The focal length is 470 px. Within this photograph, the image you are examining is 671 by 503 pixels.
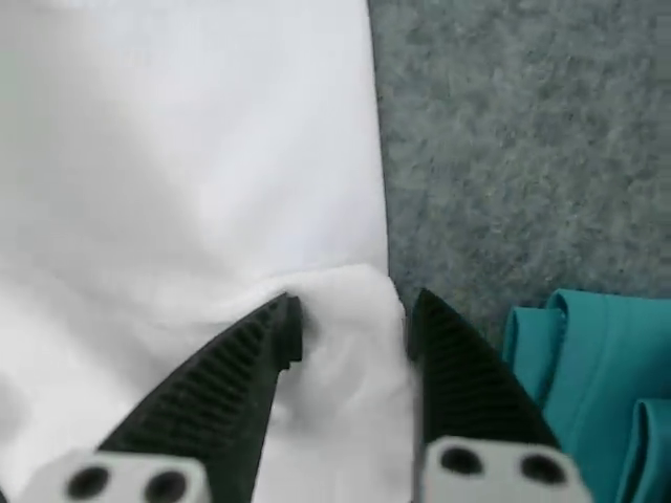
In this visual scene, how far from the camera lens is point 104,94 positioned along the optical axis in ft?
0.372

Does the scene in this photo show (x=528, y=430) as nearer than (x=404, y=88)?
Yes

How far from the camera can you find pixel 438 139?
118mm

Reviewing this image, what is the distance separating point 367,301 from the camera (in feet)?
0.400

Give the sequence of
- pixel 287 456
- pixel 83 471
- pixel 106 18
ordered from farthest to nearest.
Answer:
pixel 287 456, pixel 106 18, pixel 83 471

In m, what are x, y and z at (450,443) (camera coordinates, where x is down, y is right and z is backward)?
(0.033, 0.020, -0.078)

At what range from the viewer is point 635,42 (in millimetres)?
116

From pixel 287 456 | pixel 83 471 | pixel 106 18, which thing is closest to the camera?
pixel 83 471

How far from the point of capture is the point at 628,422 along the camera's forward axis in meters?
0.130

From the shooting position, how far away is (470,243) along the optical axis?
12.4 centimetres

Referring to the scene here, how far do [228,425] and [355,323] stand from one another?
0.047 metres

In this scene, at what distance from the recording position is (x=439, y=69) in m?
0.115

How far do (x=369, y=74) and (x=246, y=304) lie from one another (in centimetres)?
6.5

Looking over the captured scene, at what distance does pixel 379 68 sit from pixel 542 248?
0.207 feet

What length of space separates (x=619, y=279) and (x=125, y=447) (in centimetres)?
12.5

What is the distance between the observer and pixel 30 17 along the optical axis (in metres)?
0.109

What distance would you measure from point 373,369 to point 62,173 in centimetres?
9.3

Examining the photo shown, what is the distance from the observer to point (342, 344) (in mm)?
125

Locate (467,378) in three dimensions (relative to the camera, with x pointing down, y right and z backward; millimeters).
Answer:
(27, 28, -96)

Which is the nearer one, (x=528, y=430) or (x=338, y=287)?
(x=528, y=430)

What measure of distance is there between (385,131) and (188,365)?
7.1 centimetres

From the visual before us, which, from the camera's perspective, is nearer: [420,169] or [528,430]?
[528,430]

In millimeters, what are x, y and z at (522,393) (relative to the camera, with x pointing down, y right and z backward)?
(28, 37, -91)
